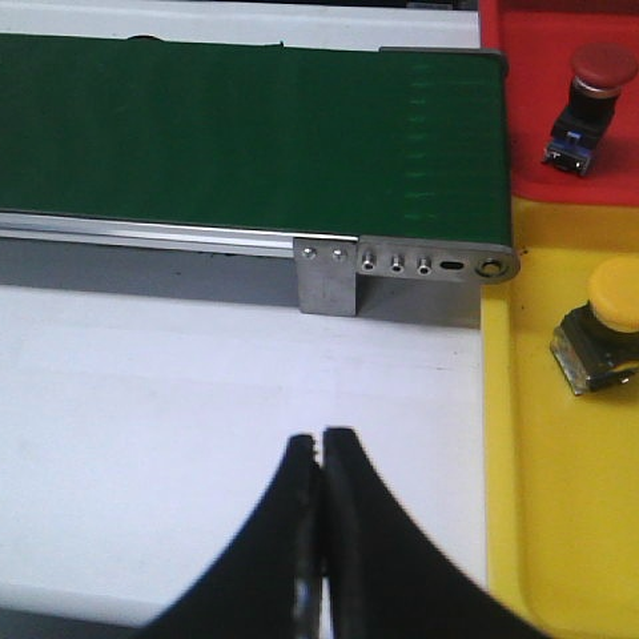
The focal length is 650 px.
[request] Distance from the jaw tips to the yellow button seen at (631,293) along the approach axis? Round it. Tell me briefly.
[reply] It's 18 centimeters.
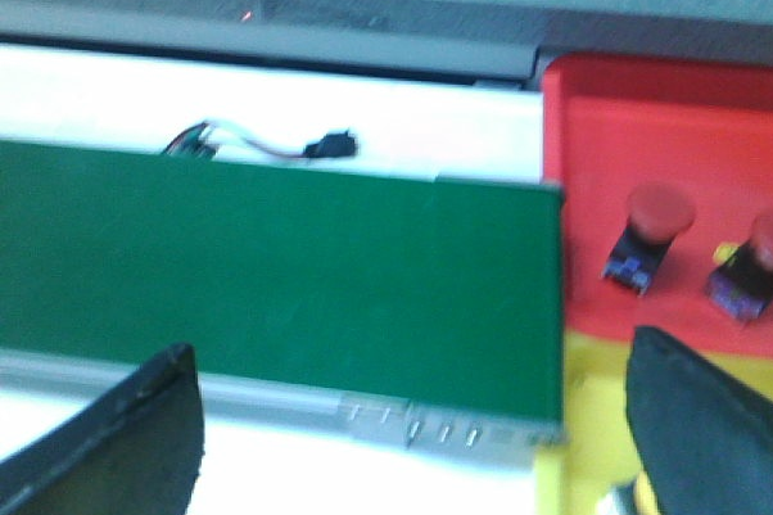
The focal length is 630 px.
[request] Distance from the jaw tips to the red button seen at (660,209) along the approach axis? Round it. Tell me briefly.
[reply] It's 25 centimeters.
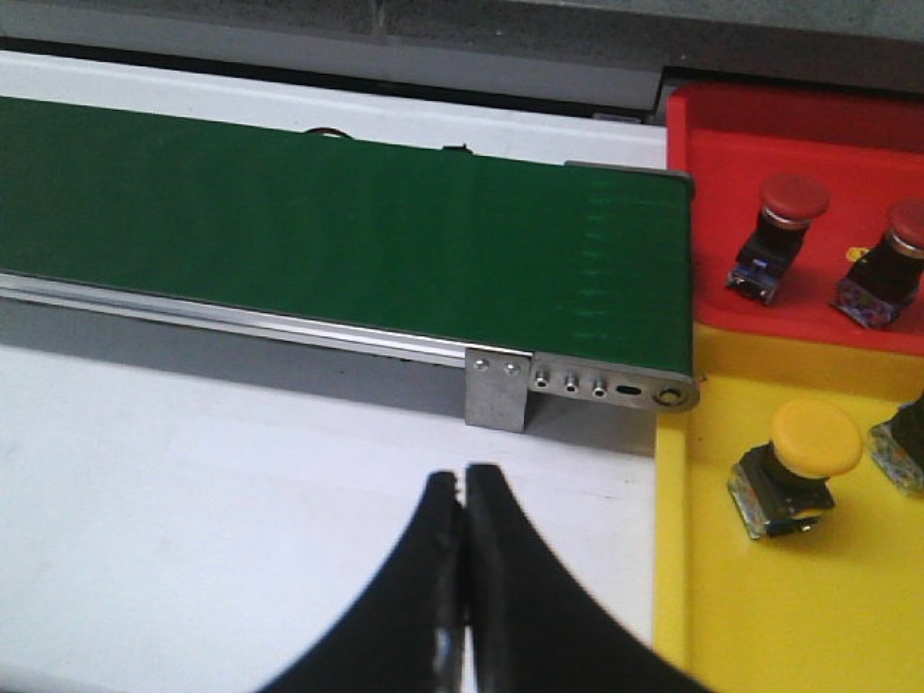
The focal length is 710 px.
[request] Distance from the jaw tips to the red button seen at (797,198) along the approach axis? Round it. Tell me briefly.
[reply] It's 31 centimeters.
